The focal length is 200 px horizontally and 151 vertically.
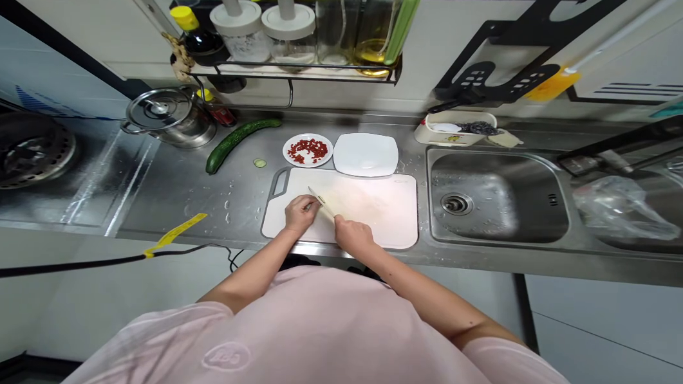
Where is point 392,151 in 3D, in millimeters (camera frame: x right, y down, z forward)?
(140, -150, 592)

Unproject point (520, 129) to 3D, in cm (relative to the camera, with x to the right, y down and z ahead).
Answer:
(51.2, -24.1, 65.5)

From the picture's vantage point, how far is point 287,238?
0.446 meters

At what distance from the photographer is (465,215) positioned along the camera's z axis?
796 mm

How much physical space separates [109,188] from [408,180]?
34.47 inches

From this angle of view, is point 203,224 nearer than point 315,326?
No

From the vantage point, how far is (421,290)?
34.0 centimetres

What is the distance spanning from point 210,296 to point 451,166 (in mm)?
783

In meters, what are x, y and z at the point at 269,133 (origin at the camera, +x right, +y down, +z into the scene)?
(-0.226, -0.242, 0.618)

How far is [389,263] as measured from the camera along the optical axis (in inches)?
14.66

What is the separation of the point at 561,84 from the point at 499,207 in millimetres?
504

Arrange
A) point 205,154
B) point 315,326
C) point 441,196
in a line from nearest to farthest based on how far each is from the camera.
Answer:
point 315,326 < point 205,154 < point 441,196

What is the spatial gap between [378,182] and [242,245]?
422 millimetres

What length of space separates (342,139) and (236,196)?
373 millimetres

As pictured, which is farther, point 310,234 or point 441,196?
point 441,196

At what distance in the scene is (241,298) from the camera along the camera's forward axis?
1.014 feet

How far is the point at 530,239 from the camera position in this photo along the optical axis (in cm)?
72.8

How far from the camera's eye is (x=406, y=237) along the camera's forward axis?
0.532 meters

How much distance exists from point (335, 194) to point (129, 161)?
65.1 cm

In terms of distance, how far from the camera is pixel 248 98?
0.567 meters

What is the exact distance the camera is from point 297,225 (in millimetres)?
465

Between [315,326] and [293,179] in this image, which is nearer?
[315,326]

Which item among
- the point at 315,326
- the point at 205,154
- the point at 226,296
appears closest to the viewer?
the point at 315,326
